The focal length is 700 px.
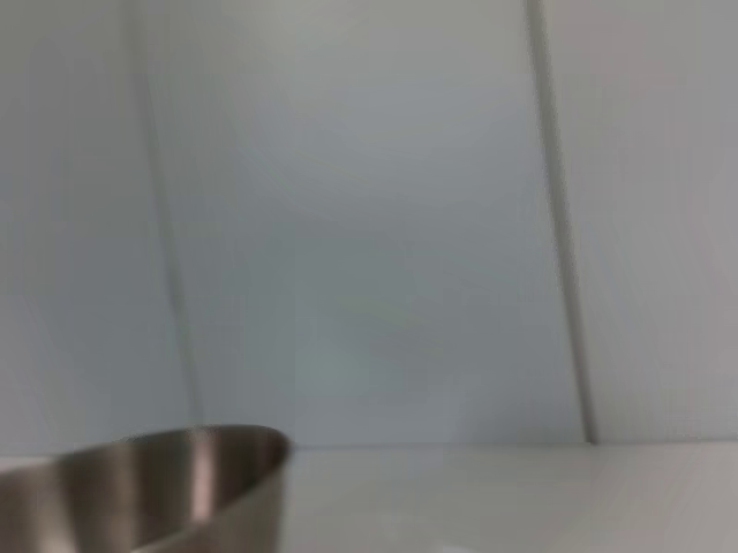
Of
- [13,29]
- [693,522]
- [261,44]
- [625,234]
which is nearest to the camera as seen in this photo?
[693,522]

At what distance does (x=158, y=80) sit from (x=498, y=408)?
0.448m

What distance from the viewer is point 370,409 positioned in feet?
2.059

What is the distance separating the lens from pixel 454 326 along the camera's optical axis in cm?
57.5

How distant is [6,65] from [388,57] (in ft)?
1.553

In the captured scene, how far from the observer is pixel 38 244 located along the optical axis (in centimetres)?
79.0

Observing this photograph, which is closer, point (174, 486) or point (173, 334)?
point (174, 486)

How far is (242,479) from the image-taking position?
0.414 meters

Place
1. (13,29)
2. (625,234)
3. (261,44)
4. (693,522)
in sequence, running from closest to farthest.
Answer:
(693,522)
(625,234)
(261,44)
(13,29)

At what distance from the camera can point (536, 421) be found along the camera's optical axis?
55.8 centimetres

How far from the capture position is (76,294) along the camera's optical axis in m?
0.775

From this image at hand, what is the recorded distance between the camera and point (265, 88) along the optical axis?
2.057ft

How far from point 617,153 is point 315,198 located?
25.6 centimetres

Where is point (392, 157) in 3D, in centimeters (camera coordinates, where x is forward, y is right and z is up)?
(57.6, 1.3, 10.0)

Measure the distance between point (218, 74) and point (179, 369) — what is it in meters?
0.299

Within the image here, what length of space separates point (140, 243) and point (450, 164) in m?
0.354

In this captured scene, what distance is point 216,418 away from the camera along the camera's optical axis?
714 millimetres

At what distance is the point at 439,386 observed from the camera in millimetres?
591

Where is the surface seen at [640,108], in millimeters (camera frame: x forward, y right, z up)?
(485, 182, 117)

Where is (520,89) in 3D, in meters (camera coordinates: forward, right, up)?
(0.519, 0.106, 0.140)

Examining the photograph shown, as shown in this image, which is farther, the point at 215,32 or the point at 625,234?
the point at 215,32

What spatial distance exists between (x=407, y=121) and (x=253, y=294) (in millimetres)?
227

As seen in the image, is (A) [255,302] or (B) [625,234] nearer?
(B) [625,234]
